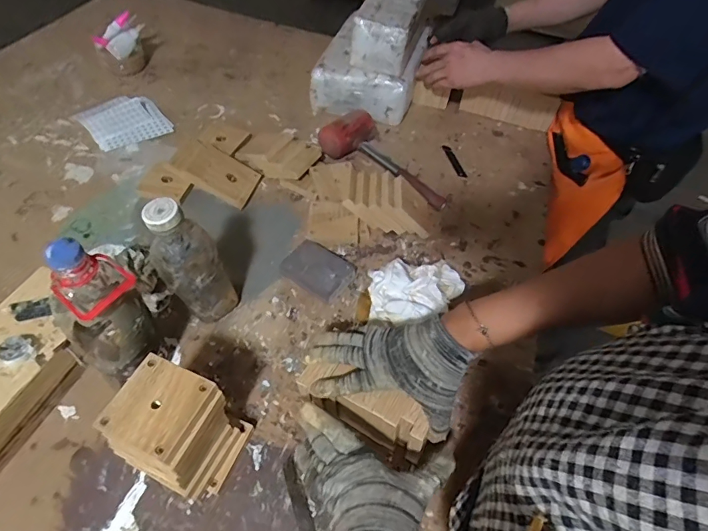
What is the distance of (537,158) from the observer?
93.6cm

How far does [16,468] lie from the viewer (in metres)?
0.514

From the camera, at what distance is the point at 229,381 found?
59.1cm

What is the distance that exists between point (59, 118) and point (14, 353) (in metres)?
0.603

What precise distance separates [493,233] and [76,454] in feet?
2.279

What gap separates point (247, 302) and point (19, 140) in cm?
58.1

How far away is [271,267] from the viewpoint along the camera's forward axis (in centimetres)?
71.4

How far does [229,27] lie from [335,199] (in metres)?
0.737

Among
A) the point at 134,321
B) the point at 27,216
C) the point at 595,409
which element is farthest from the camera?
the point at 27,216

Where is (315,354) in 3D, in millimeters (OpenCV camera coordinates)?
(-45, 103, 510)

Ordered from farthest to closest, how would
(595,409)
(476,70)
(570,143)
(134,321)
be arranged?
(570,143) > (476,70) > (134,321) > (595,409)

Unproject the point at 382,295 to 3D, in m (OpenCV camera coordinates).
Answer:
(0.041, 0.042, 0.626)

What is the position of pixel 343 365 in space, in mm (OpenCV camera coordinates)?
(-13, 117, 511)

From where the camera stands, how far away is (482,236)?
30.47 inches

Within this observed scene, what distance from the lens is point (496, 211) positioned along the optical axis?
82.2cm

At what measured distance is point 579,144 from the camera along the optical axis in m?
0.958

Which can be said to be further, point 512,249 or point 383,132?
point 383,132

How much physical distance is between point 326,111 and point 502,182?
408 mm

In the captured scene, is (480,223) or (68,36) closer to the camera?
(480,223)

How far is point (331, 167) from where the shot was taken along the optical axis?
84.0 cm

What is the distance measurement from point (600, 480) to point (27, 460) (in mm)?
612

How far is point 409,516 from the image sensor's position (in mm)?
392
